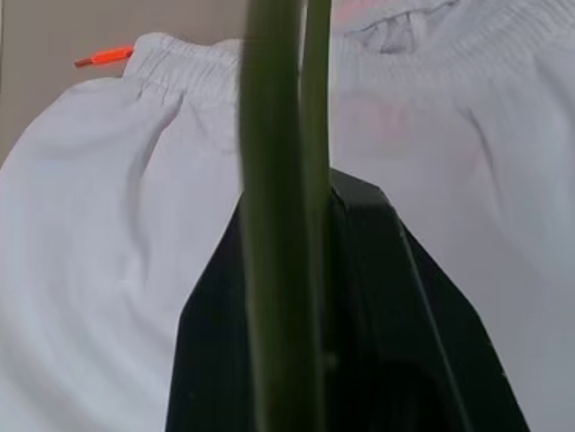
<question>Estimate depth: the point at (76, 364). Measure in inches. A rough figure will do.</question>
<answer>About 9in.</answer>
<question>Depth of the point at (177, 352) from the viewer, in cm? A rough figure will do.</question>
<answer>About 7cm.</answer>
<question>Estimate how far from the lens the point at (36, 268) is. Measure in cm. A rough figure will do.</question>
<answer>About 24cm.</answer>
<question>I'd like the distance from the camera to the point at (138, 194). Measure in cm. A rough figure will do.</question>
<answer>About 24cm.</answer>
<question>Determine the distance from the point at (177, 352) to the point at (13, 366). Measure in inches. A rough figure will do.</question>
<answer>About 8in.</answer>
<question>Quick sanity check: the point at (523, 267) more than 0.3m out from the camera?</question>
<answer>No.</answer>
